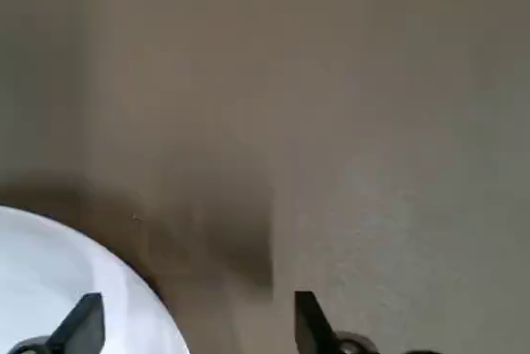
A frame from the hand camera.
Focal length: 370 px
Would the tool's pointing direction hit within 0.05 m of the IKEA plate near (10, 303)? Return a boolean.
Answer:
False
